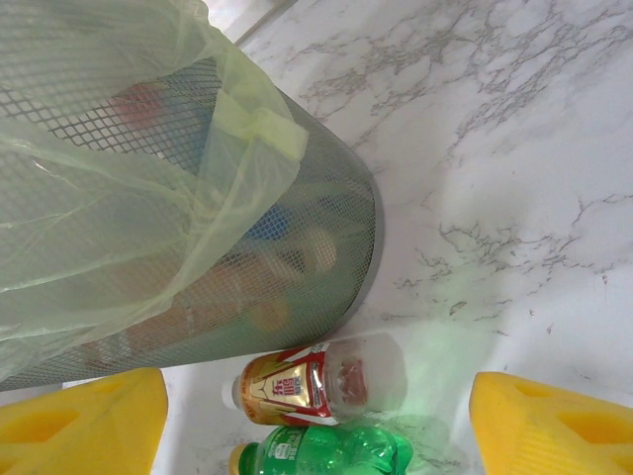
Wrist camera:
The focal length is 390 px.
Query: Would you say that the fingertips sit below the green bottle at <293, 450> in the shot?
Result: No.
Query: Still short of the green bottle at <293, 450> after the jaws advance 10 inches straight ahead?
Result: no
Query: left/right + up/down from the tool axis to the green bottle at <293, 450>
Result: The move is 0.7 inches left and 7.3 inches down.
